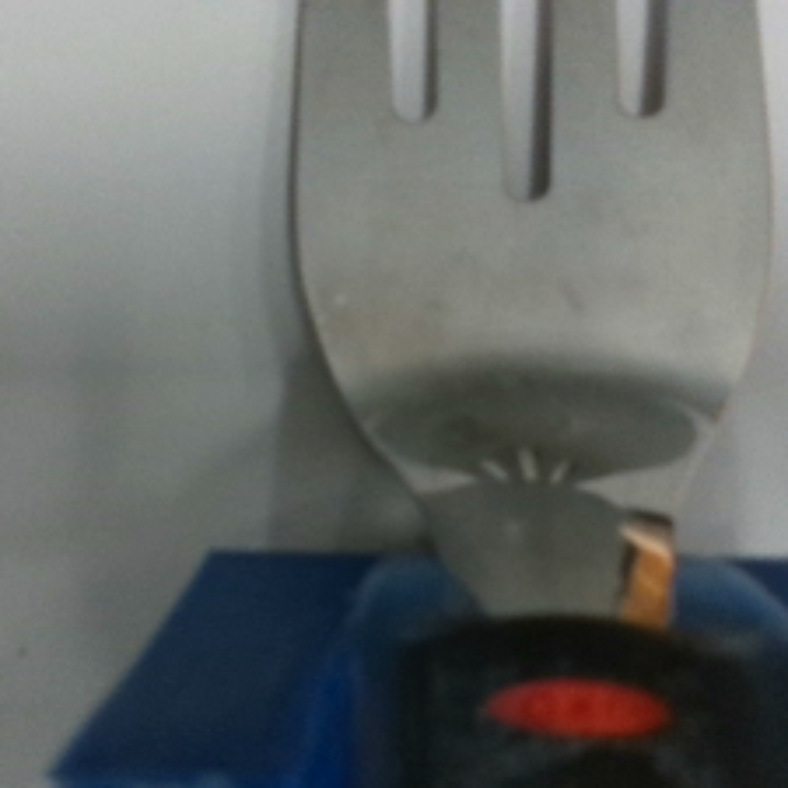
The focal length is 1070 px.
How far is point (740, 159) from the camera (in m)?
0.091
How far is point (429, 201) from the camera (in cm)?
8.9
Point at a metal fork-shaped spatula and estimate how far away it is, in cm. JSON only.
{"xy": [537, 257], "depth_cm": 8.8}
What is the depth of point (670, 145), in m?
0.090
